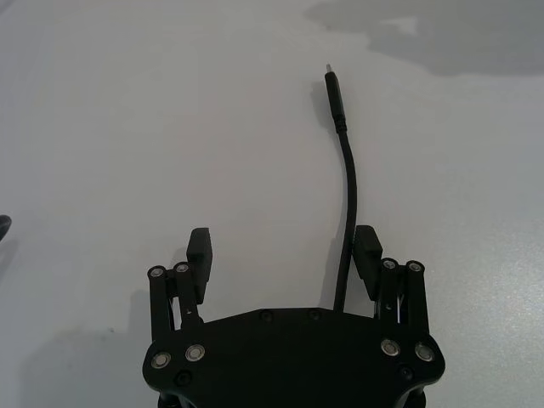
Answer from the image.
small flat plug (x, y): (332, 88)
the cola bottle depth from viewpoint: no cola bottle in view
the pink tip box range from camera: not visible
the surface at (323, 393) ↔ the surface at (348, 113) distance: 19.0 cm
